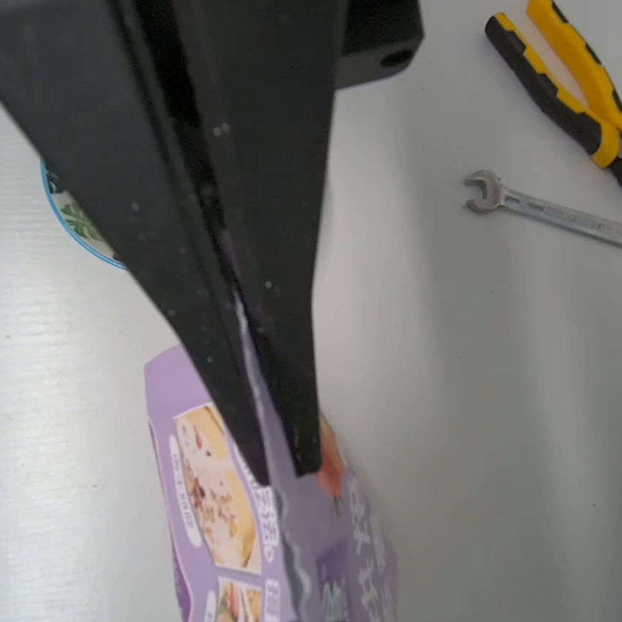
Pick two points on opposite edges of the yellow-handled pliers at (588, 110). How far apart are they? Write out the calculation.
Actual size ≈ 4.2 cm
Opposite edges: (563, 129), (615, 91)
Size in pixels = √((615 - 563)² + (129 - 91)²) = 64 px
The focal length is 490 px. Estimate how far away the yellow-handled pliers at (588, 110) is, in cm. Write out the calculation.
Depth = focal length × actual size / size in pixels = 490 × 4.2 / 64 = 32.2 cm
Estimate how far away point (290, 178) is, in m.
0.068
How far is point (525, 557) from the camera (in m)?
0.296
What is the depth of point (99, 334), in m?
0.290
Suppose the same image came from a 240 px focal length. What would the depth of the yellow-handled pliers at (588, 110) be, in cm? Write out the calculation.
Depth = focal length × actual size / size in pixels = 240 × 4.2 / 64 = 15.8 cm
